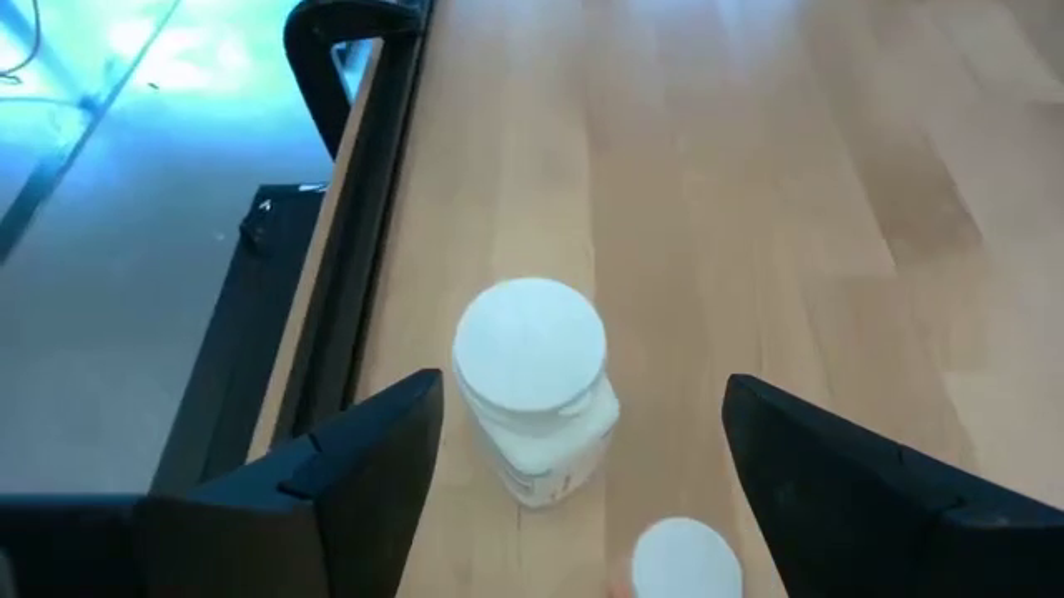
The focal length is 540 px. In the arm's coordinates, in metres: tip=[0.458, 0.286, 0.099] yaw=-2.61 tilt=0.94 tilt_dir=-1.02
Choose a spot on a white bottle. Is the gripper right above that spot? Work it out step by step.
White bottle: at (532, 386)
Spot straight below the gripper: (579, 477)
Offset right in the image ~ -0.012 m
Offset up in the image ~ 0.012 m
Image right, in the arm's axes = (cos(yaw), sin(yaw)) = (cos(-2.61), sin(-2.61)) = (-0.862, -0.507)
Image up, in the arm's axes = (-sin(yaw), cos(yaw)) = (0.507, -0.862)
Move = offset right * image right + offset up * image up = -0.012 * (-0.862, -0.507) + 0.012 * (0.507, -0.862) = (0.016, -0.004) m
New position = tip + move = (0.458, 0.286) + (0.016, -0.004) = (0.474, 0.282) m
Length of the move = sqrt(0.016**2 + (-0.004)**2) = 0.016 m
Lined up (within 0.02 m)? 0.016 < 0.02, so yes
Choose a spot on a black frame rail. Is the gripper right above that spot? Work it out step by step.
Black frame rail: at (359, 249)
Spot straight below the gripper: (579, 477)
Offset right in the image ~ -0.093 m
Offset up in the image ~ 0.109 m
Image right, in the arm's axes = (cos(yaw), sin(yaw)) = (cos(-2.61), sin(-2.61)) = (-0.862, -0.507)
Image up, in the arm's axes = (-sin(yaw), cos(yaw)) = (0.507, -0.862)
Move = offset right * image right + offset up * image up = -0.093 * (-0.862, -0.507) + 0.109 * (0.507, -0.862) = (0.135, -0.047) m
New position = tip + move = (0.458, 0.286) + (0.135, -0.047) = (0.593, 0.239) m
Length of the move = sqrt(0.135**2 + (-0.047)**2) = 0.143 m
Lined up (within 0.02 m)? 0.143 >= 0.02, so no
